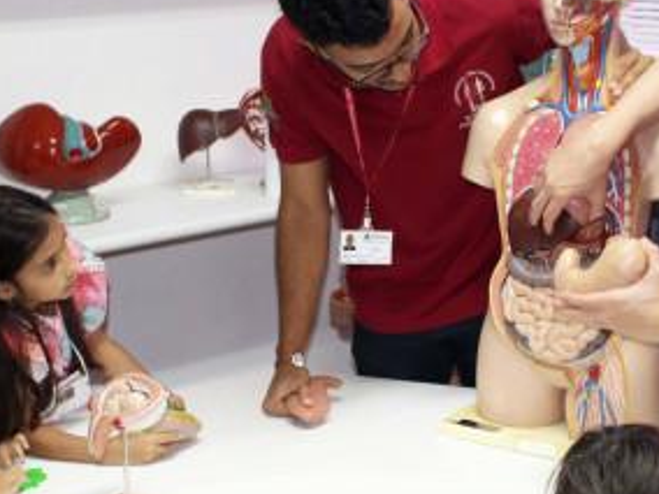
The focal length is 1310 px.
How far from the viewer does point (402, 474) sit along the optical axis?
83.9 inches

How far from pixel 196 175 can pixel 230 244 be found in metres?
0.29

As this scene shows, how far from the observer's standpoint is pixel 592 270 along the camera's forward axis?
6.42 feet

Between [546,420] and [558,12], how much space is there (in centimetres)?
70

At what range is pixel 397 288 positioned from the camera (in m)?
2.58

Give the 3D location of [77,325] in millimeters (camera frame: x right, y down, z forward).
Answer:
(-472, 149, 2459)

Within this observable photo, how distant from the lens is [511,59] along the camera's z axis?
2430 millimetres

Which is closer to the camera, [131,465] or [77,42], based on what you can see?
[131,465]

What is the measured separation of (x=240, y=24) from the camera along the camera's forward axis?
351 cm

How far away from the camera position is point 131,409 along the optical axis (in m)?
2.05

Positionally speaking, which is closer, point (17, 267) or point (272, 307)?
point (17, 267)

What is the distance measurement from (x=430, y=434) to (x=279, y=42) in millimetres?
777

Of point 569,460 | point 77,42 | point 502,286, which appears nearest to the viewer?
point 569,460

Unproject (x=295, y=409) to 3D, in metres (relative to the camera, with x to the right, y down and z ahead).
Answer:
(-0.06, 0.30, 2.38)

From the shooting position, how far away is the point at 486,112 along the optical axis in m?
2.12

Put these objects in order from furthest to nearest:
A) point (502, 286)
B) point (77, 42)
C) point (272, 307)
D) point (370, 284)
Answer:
point (272, 307) → point (77, 42) → point (370, 284) → point (502, 286)

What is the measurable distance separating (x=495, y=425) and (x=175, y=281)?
1.46m

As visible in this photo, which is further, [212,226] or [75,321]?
[212,226]

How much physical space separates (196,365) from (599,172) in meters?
1.86

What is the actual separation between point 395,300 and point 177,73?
109 centimetres

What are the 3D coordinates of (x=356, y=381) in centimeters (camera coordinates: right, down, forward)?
(5, 27, 261)

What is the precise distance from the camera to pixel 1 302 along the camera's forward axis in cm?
227

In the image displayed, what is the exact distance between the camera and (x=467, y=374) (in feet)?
8.94
